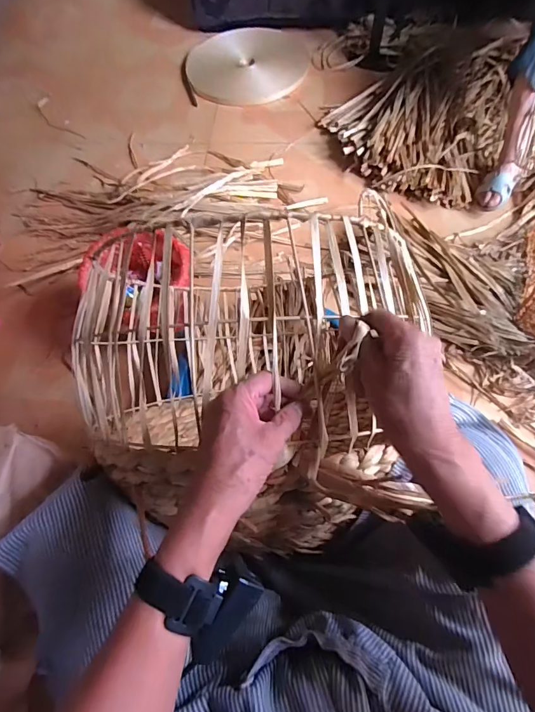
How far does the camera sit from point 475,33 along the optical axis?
1.43m

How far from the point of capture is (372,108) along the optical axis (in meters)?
1.24

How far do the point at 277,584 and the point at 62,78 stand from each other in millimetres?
1974

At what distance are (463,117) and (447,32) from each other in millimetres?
579

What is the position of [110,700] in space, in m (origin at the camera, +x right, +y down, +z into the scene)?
(-0.096, 0.212, 0.227)

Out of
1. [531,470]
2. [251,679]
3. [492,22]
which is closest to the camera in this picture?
[251,679]

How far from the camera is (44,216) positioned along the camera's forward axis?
1218 mm

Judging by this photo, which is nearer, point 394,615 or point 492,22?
point 394,615

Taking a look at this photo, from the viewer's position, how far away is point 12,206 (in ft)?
4.06

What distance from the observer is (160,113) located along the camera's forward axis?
1409 millimetres

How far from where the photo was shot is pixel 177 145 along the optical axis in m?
1.34

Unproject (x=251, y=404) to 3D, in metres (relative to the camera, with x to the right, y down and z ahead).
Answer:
(-0.014, 0.043, 0.331)

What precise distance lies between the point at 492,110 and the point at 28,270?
5.158 ft

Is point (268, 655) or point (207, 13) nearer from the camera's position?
point (268, 655)

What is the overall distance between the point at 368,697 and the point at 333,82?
1754 mm

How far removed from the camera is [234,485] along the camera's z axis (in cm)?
28.8

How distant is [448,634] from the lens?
35.8 centimetres

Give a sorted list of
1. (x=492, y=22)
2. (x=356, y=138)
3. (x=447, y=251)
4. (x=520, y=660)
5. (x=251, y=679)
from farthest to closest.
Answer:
(x=492, y=22)
(x=356, y=138)
(x=447, y=251)
(x=251, y=679)
(x=520, y=660)

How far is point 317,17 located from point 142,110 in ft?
2.70

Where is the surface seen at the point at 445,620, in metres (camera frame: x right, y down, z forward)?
(0.173, 0.259, 0.363)

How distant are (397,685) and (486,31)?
1.98m

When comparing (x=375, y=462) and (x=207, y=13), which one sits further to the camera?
(x=207, y=13)

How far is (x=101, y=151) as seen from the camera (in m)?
1.30
